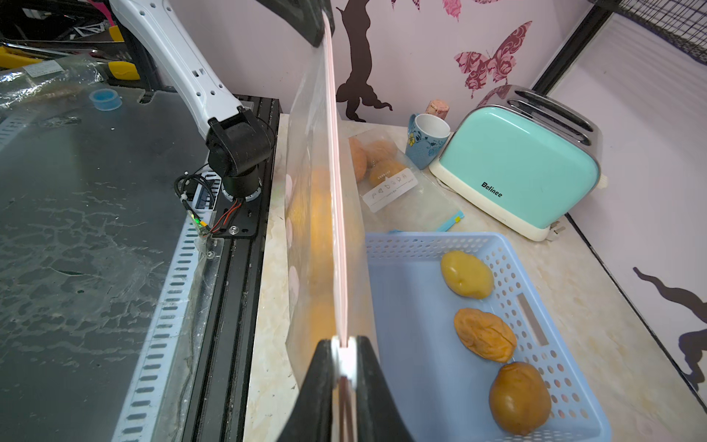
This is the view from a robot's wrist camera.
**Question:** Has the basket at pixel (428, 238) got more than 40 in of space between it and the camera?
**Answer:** no

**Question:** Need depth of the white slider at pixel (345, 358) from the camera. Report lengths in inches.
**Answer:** 3.4

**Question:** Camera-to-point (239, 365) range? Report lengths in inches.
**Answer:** 12.6

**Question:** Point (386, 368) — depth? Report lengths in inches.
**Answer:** 13.7

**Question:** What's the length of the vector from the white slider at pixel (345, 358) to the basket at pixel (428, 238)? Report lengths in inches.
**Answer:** 13.5

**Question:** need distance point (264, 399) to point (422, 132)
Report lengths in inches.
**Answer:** 19.8

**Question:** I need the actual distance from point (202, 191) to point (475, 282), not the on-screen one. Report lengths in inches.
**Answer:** 19.8

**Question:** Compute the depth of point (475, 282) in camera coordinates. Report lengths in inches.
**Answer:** 15.7

